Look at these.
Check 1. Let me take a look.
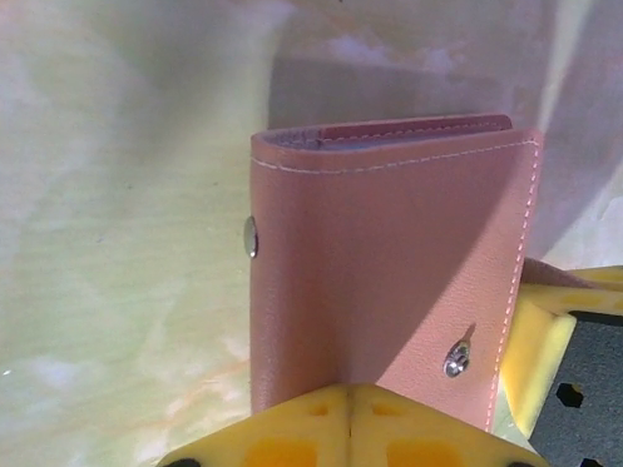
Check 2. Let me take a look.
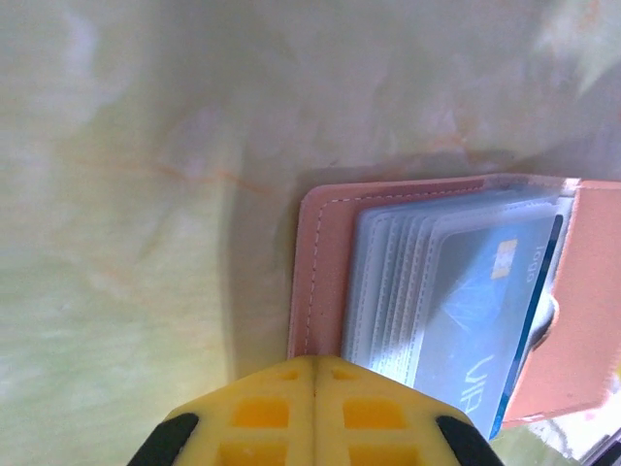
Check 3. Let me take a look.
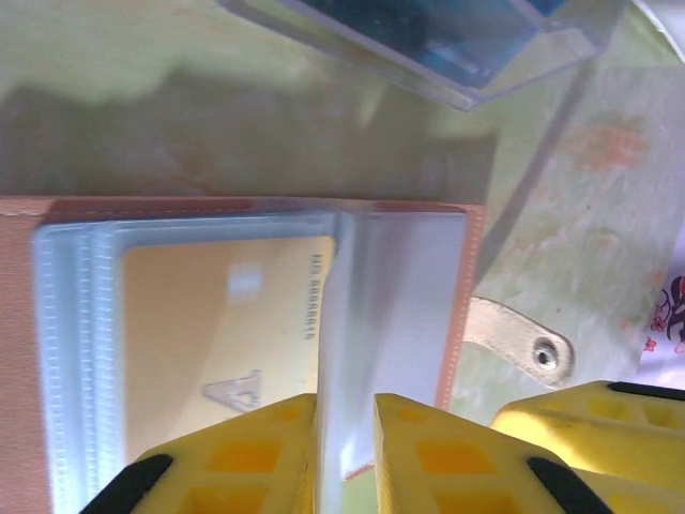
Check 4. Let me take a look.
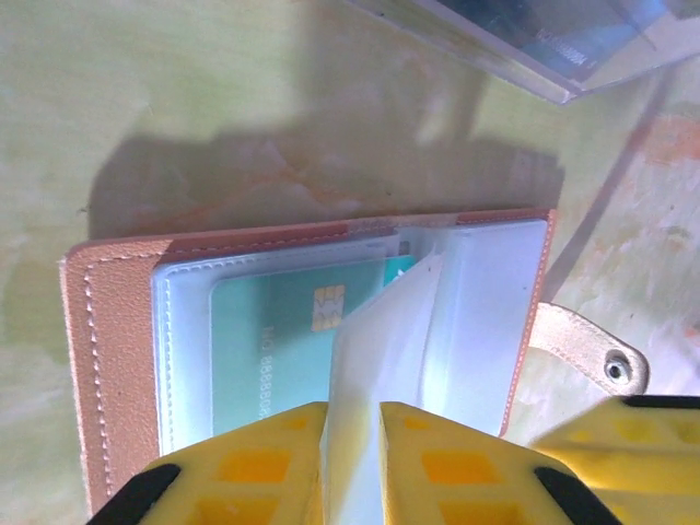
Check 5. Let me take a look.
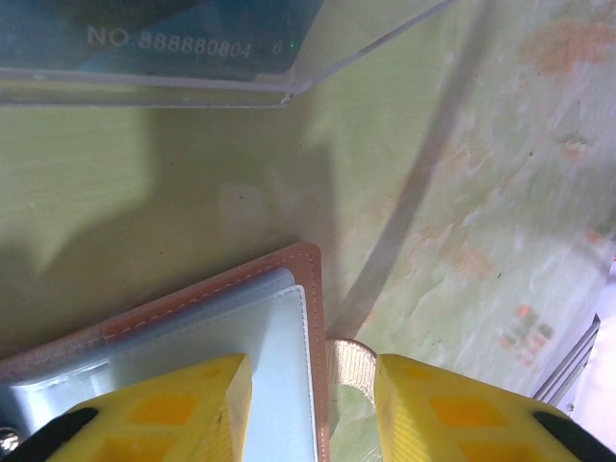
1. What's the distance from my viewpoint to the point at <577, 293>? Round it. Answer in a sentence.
The distance between the lens and the point at <577, 293> is 0.38 m.
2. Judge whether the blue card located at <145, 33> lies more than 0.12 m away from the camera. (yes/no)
no
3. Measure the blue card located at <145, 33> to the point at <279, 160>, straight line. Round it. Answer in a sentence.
The vector from the blue card located at <145, 33> to the point at <279, 160> has a length of 0.05 m.
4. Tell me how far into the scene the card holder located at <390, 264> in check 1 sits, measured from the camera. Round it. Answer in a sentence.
The distance from the camera to the card holder located at <390, 264> in check 1 is 0.09 m.
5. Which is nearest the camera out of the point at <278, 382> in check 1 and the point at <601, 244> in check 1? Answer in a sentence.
In the comparison between the point at <278, 382> in check 1 and the point at <601, 244> in check 1, the closer to the camera is the point at <278, 382> in check 1.
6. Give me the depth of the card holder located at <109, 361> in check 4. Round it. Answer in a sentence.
By my estimate, the card holder located at <109, 361> in check 4 is 0.08 m from the camera.
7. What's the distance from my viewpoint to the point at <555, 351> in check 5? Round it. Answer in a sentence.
Measured from the camera, the point at <555, 351> in check 5 is 0.40 m away.
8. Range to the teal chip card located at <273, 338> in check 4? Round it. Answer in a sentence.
The picture puts the teal chip card located at <273, 338> in check 4 at a depth of 0.09 m.
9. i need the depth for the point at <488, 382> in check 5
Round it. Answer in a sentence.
The estimated depth of the point at <488, 382> in check 5 from the camera is 0.27 m.
